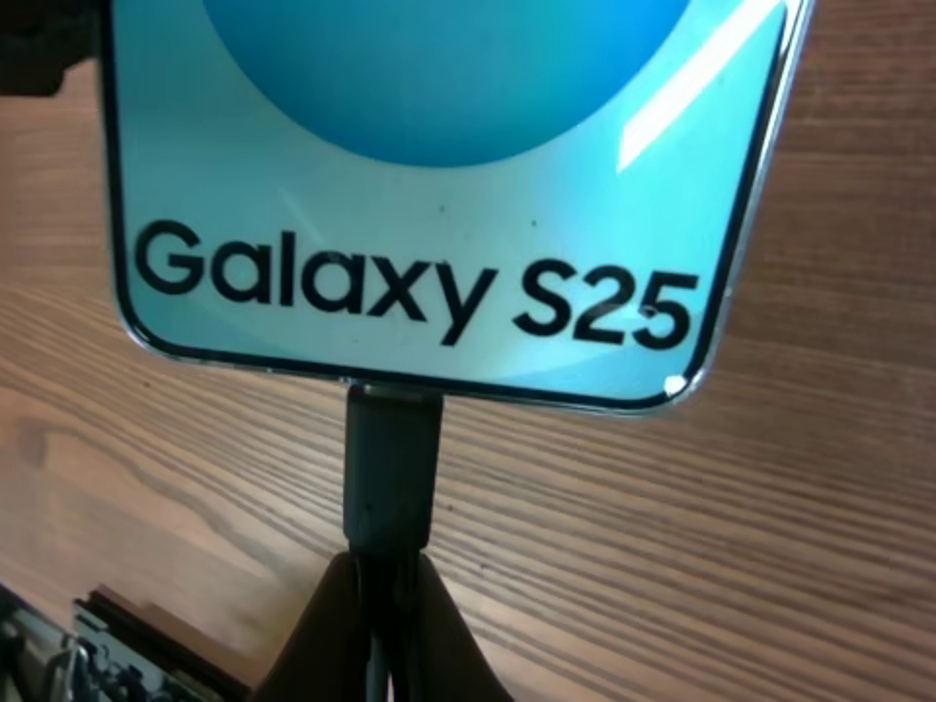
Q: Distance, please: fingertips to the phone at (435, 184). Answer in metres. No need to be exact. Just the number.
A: 0.06
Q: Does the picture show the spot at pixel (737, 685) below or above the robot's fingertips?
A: below
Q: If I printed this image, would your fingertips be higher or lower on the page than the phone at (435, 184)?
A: lower
